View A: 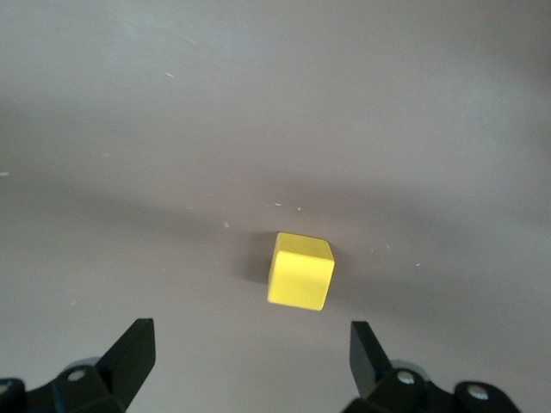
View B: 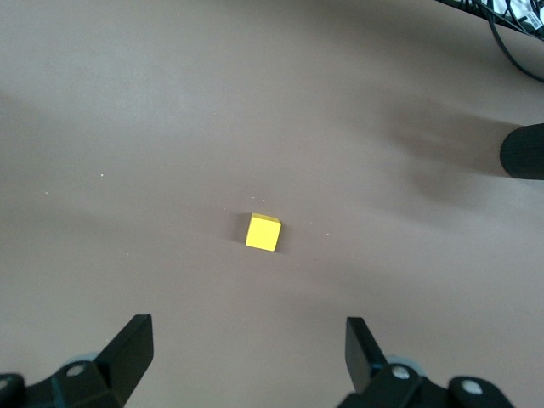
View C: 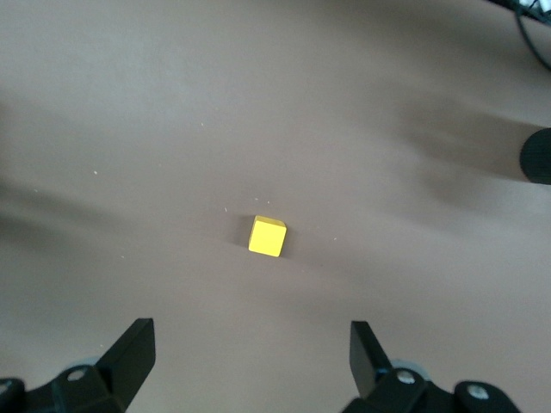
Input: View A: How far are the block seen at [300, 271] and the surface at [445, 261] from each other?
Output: 15.6 cm
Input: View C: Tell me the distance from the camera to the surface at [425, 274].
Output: 59.6 cm
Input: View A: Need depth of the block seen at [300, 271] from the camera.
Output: 28.3 cm
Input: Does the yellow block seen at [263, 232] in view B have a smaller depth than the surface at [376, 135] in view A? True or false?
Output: False
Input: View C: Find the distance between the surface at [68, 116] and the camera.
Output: 52.4 cm
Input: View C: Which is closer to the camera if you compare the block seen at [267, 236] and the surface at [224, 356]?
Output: The block seen at [267, 236]
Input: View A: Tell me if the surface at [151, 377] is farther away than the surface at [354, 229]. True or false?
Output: True
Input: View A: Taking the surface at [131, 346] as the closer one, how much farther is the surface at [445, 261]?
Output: 20.5 cm
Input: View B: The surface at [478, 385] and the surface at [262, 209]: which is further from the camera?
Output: The surface at [262, 209]
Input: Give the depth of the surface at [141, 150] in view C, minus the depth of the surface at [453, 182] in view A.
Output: 23.0 cm
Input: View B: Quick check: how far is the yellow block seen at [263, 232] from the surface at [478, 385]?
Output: 45.8 cm
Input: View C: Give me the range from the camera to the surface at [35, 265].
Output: 55.8 cm
